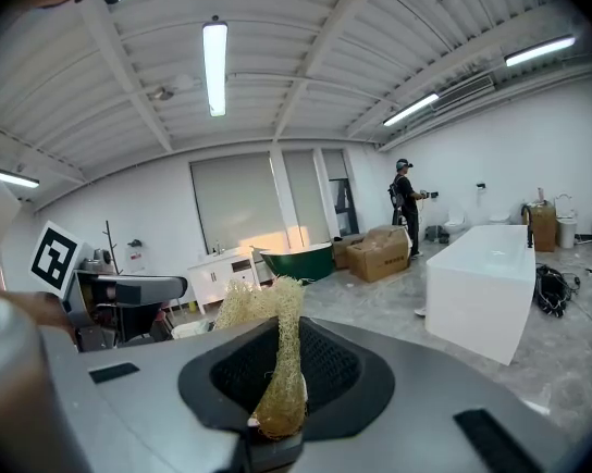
how far away is the spot at (406, 116) from the camera in this shot
Roughly is fine. Don't use digits.

nine feet

Range to the spot at (147, 252)? Roughly is fine. Don't use digits.

seven feet

Tell me how far it is between the spot at (241, 160) and the spot at (287, 262). Roughly is fine. Don't use digits.

seven feet

How far is the spot at (422, 208) from me, looking through this camera? Roughly is fine. Don't use digits.

eleven feet

Tell me the distance between the camera and the spot at (434, 167). Roughly is fine. Don't use digits.

ten feet

which is deeper the spot at (241, 160) or the spot at (258, 108)

the spot at (241, 160)

depth of the spot at (287, 262)
Roughly is fine. Don't use digits.

eight feet

